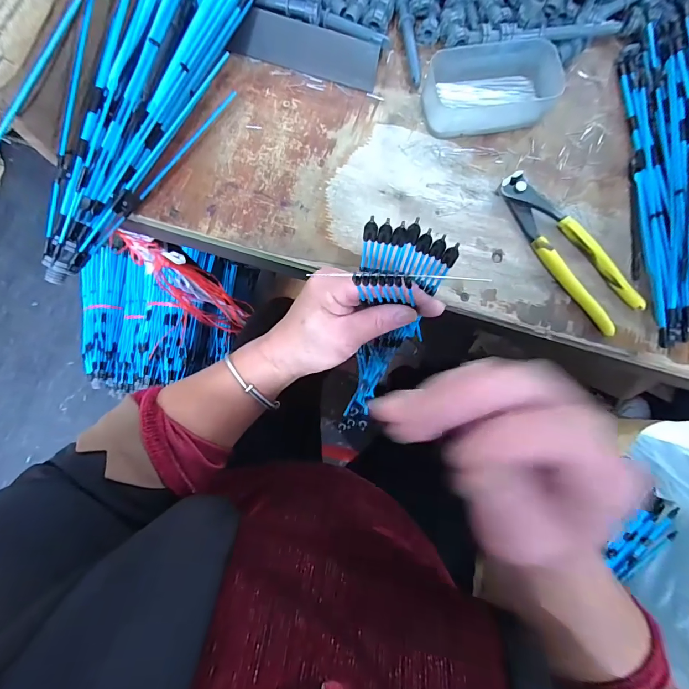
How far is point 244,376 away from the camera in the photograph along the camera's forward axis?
0.27 meters

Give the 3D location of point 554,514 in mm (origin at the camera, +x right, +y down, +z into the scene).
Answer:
(78, 63, 136)

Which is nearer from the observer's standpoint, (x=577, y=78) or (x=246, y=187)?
(x=246, y=187)

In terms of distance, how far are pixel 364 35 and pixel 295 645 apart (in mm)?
483

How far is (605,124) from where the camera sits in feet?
1.21

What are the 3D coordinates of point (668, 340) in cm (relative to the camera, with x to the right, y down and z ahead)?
(28.2, -0.4, 31.8)

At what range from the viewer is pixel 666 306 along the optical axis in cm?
32.6

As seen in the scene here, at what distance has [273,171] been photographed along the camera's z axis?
34.2 centimetres

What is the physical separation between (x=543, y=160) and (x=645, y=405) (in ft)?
2.60

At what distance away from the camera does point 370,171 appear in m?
0.35

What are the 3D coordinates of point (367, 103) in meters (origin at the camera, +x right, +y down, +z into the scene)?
(0.022, -0.235, 0.357)

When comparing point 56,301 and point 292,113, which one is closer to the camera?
point 292,113

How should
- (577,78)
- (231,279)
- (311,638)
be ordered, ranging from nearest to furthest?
(311,638) < (577,78) < (231,279)

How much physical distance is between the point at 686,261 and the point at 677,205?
53mm

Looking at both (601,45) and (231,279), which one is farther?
(231,279)

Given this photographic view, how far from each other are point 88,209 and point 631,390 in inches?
40.13

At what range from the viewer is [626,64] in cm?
37.9

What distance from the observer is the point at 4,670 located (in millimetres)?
119

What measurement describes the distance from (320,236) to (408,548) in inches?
11.12

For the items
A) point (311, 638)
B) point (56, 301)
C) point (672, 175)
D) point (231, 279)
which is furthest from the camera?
point (56, 301)

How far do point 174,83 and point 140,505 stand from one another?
338 millimetres

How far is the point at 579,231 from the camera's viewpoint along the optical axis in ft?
1.09

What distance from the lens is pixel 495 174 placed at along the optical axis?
13.82 inches
